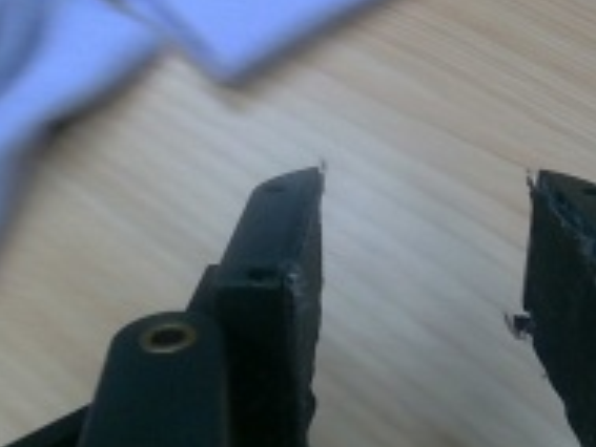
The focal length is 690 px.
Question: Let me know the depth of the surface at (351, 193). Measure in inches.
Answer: Looks like 6.5 in.

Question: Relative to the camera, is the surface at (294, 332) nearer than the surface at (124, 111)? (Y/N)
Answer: Y

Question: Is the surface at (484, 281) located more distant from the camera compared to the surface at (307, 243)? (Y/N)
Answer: Y

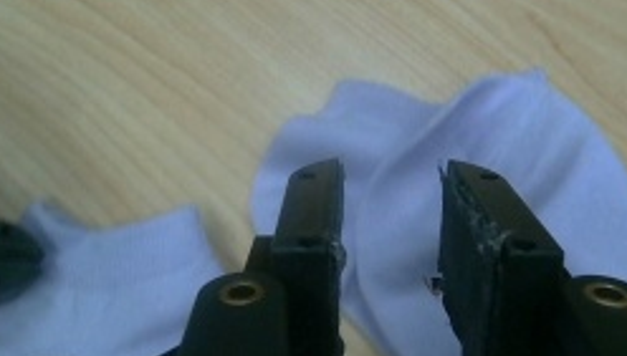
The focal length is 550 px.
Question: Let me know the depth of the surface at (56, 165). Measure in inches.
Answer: Looks like 7.3 in.

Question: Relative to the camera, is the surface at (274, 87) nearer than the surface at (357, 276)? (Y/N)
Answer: N

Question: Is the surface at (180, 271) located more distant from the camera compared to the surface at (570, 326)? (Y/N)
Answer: Y

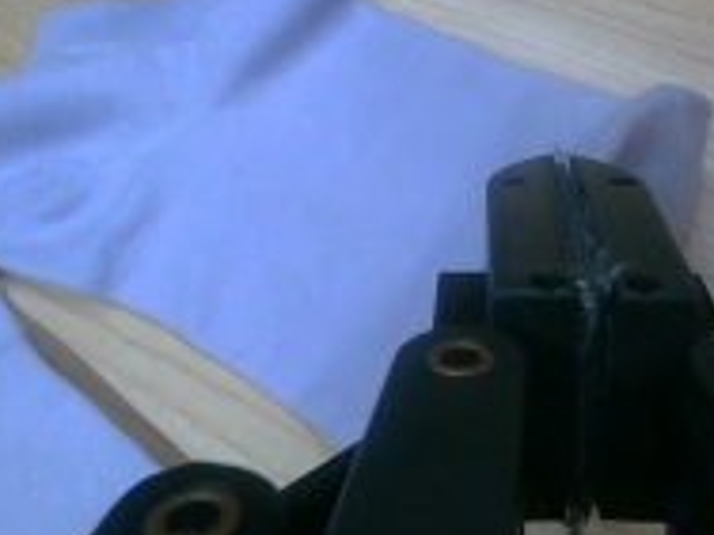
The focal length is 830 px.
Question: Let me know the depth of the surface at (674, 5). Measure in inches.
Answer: Looks like 6.4 in.

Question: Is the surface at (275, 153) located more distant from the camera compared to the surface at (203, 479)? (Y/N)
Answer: Y

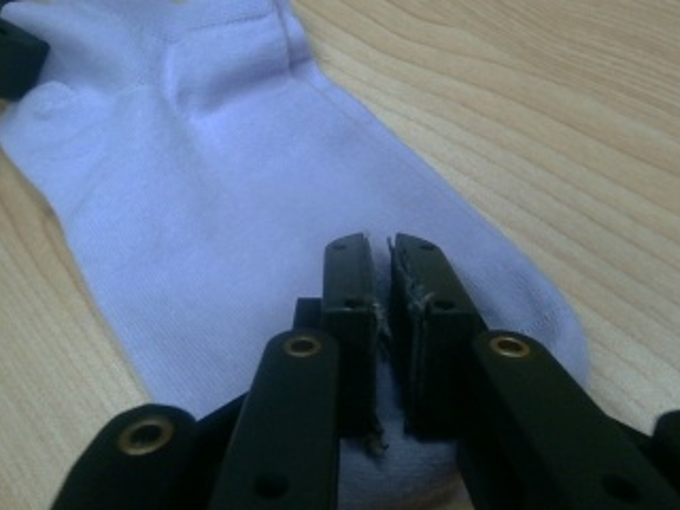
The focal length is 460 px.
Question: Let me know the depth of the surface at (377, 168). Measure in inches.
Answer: Looks like 4.5 in.

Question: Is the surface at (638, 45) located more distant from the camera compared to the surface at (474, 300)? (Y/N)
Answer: Y

